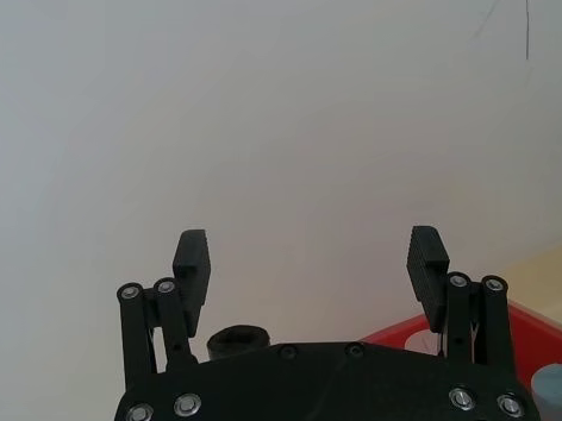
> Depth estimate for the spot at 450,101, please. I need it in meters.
Estimated at 0.559 m.
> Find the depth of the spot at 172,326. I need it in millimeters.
About 146 mm.
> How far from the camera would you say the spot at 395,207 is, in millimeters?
Close to 574 mm.
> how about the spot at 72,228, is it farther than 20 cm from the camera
Yep
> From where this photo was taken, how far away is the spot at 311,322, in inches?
I'd estimate 22.2 in.
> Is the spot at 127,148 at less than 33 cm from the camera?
Nope
